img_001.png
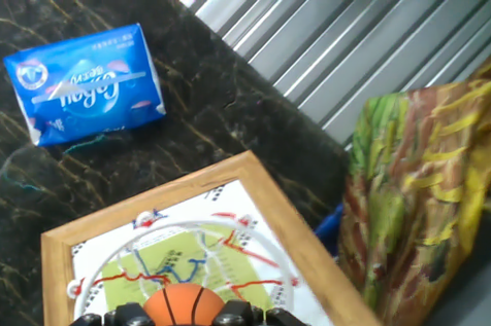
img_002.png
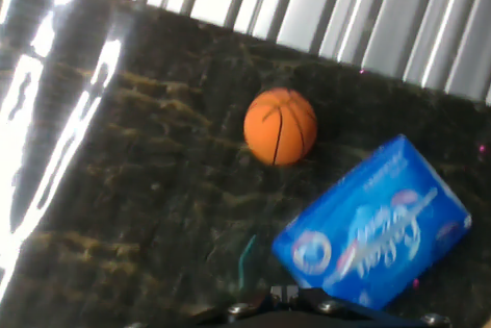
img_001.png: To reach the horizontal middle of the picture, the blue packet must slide right.
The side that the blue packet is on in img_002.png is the right.
